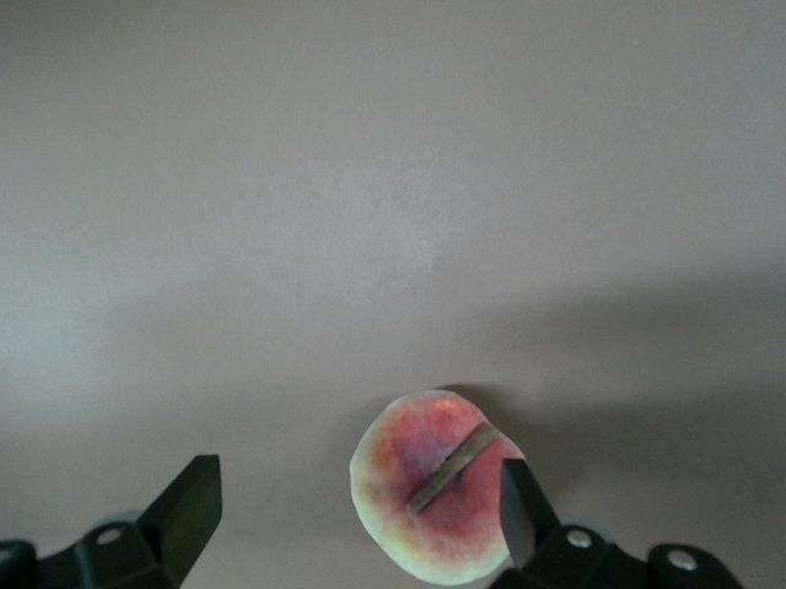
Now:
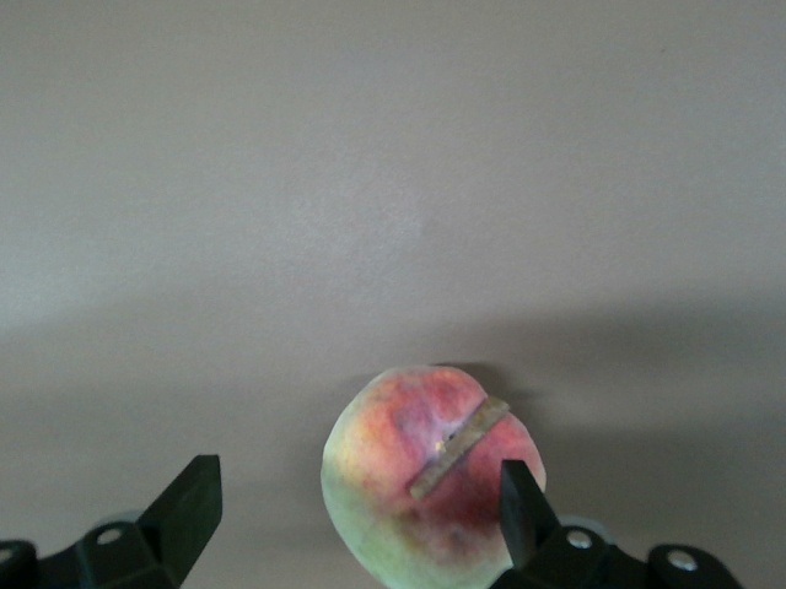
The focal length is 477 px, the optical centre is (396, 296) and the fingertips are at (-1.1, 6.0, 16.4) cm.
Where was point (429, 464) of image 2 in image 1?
[424, 485]
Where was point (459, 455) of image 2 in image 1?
[450, 478]
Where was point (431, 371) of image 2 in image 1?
[434, 399]
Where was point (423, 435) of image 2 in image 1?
[421, 459]
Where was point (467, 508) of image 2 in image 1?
[454, 521]
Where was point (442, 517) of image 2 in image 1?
[432, 528]
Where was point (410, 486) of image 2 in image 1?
[407, 503]
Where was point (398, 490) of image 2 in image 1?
[399, 505]
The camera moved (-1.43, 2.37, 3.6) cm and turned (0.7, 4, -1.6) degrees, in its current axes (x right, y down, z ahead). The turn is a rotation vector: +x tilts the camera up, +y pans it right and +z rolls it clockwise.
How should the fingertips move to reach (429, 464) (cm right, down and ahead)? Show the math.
Same point in image 1: (424, 485)
Lens distortion: small
Without the rotation = (424, 485) rotated by (-0.7, -4, 1.6) degrees = (385, 492)
Shift in x = 385 − 429 = -44 px
Pixels from centre = 385 − 396 = -11 px
Depth = (focal length × move right − pixels from centre × move ahead) ÷ shift = (477 × (-1.43) − (-11) × 3.6) ÷ (-44) = (-682.11 − (-39.6)) ÷ (-44) = -642.51 ÷ (-44) = 14.6 cm
Right of the camera = (x − centre x) × depth ÷ focal length = (429 − 396) × 14.6 ÷ 477 = 1.0 cm
Down from the camera = (y − centre y) × depth ÷ focal length = (464 − 296) × 14.6 ÷ 477 = 5.1 cm
Offset = (right, down, depth) − fingertips = (1.0, 5.1, 14.6) − (-1.1, 6.0, 16.4) = (2.1, -0.9, -1.8) cm
Between the fingers? maybe
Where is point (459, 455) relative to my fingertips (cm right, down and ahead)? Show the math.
Same point in image 1: (450, 478)
Lens distortion: small
Without the rotation = (450, 478) rotated by (-0.7, -4, 1.6) degrees = (411, 485)
Shift in x = 411 − 459 = -48 px
Pixels from centre = 411 − 396 = 15 px
Depth = (focal length × move right − pixels from centre × move ahead) ÷ shift = (477 × (-1.43) − 15 × 3.6) ÷ (-48) = (-682.11 − 54) ÷ (-48) = -736.11 ÷ (-48) = 15.3 cm
Right of the camera = (x − centre x) × depth ÷ focal length = (459 − 396) × 15.3 ÷ 477 = 2.0 cm
Down from the camera = (y − centre y) × depth ÷ focal length = (455 − 296) × 15.3 ÷ 477 = 5.1 cm
Offset = (right, down, depth) − fingertips = (2.0, 5.1, 15.3) − (-1.1, 6.0, 16.4) = (3.1, -0.9, -1.1) cm
Between the fingers? maybe
